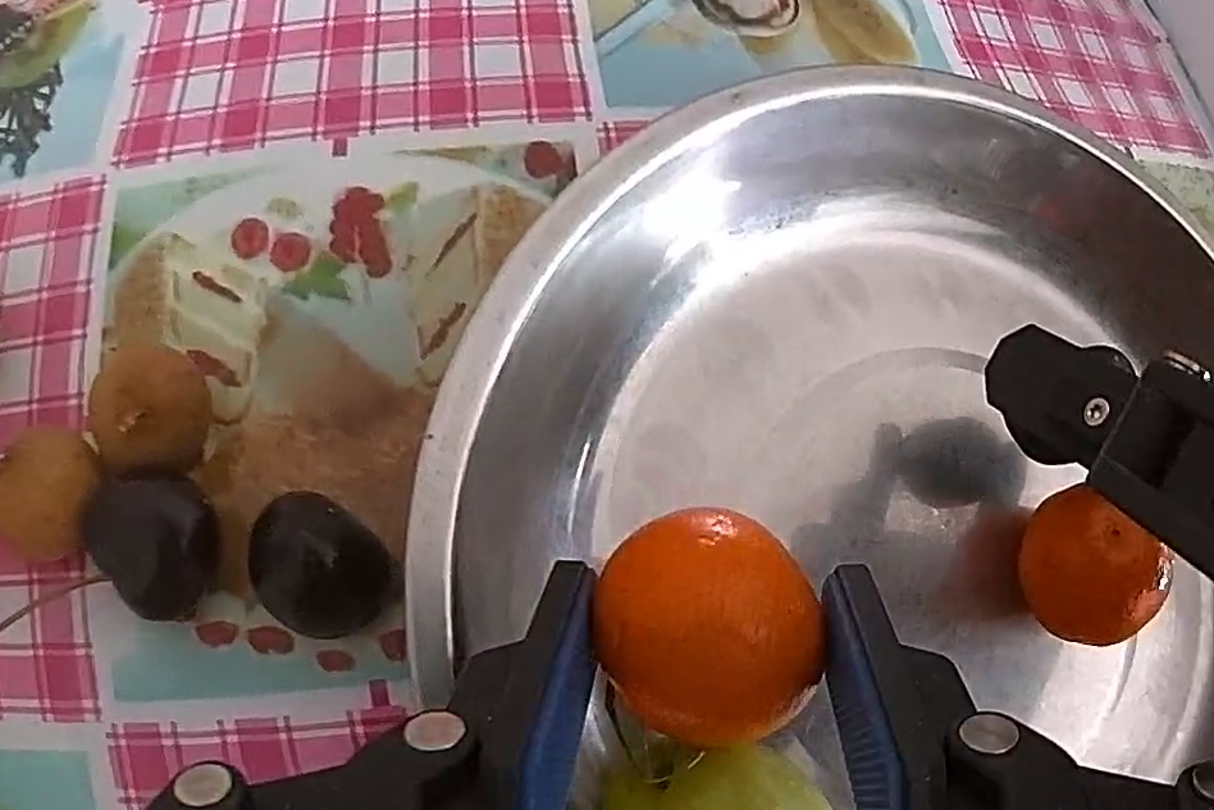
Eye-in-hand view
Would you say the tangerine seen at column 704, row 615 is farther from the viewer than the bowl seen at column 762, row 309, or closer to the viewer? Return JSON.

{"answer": "closer"}

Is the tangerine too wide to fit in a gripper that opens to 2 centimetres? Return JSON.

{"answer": true}

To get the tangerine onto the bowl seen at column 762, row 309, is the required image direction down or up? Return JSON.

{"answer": "up"}

